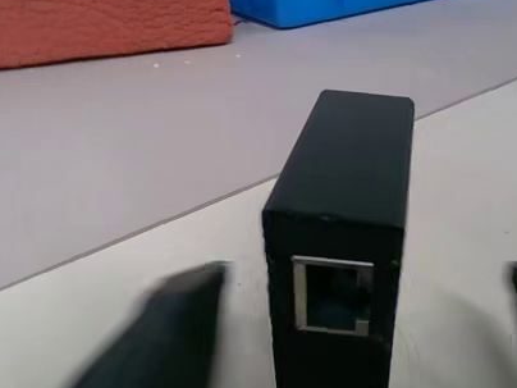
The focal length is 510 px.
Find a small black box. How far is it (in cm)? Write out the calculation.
Pixel: (342, 272)
Opposite edges: (269, 268), (396, 282)
Apparent span = sqrt((396 - 269)^2 + (282 - 268)^2) = 128 px
Real span ≈ 1.9 cm
Depth = focal length * real span / apparent span = 510 * 1.9 / 128 = 7.6 cm
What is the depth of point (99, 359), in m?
0.072
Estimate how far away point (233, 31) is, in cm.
35.1
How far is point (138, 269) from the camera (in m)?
0.143
